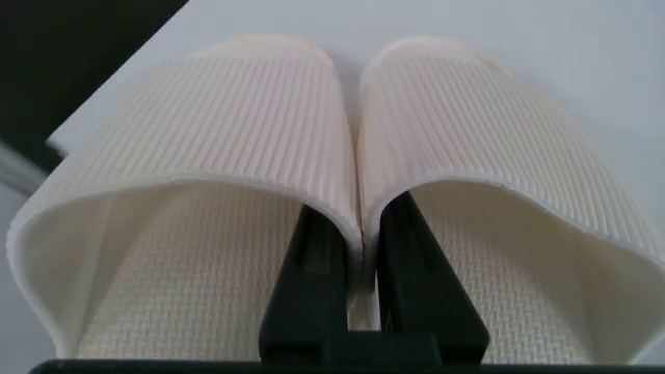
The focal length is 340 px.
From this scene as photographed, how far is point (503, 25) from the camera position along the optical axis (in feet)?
1.034

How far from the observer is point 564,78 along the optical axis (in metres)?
0.283

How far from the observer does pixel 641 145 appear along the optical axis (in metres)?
0.246
